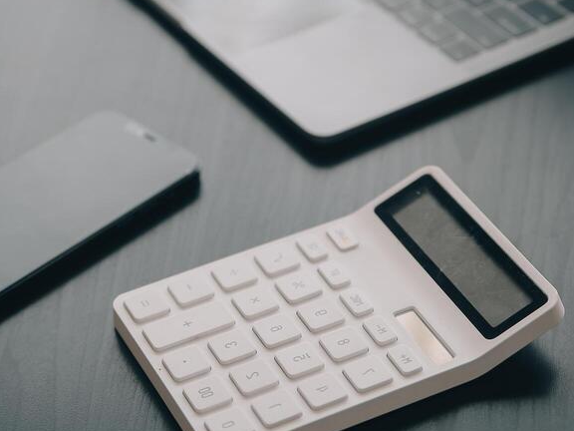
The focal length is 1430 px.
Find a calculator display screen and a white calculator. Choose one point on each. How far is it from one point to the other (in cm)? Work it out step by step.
Calculator display screen: at (459, 255), depth ~ 60.4 cm
White calculator: at (337, 322), depth ~ 58.7 cm
Gap in the image plane ~ 5.9 cm
Depth gap = 60.4 - 58.7 = 1.7 cm
Total distance = sqrt(gap in the image plane**2 + depth gap**2) = sqrt(5.9**2 + 1.7**2) = 6.1 cm
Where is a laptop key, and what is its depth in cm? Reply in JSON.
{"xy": [477, 27], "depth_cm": 72.8}
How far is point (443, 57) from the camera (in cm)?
71.2
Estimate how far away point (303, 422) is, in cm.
55.5
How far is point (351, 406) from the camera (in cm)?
56.1
